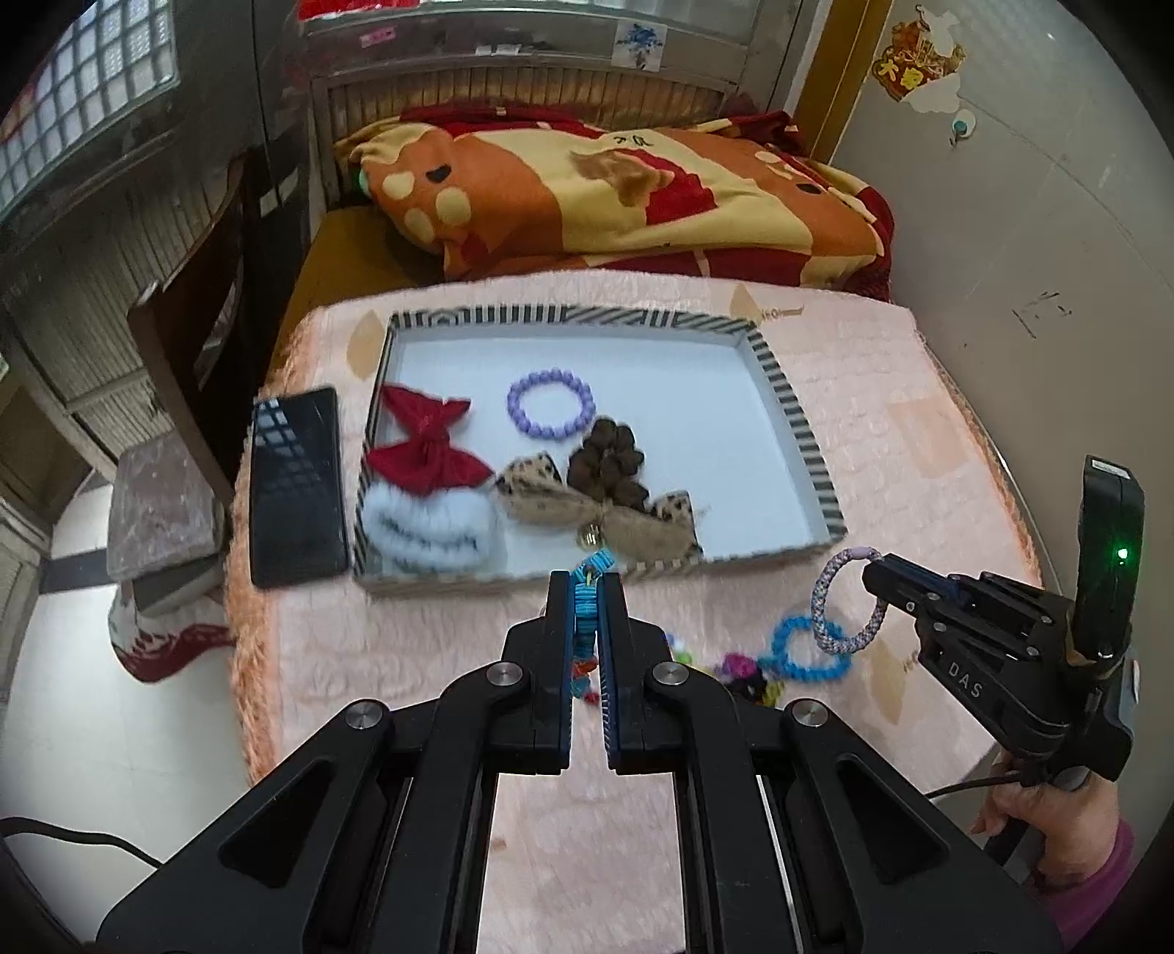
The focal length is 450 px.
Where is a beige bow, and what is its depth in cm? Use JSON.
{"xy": [532, 492], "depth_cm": 26.8}
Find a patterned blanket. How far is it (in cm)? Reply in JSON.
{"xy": [503, 190], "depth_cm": 33.0}
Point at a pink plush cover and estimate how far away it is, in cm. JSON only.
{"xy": [890, 395], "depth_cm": 43.4}
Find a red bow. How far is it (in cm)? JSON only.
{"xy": [422, 465], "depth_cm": 26.1}
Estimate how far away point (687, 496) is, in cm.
31.2
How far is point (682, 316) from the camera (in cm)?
37.9
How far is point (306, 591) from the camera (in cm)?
24.6
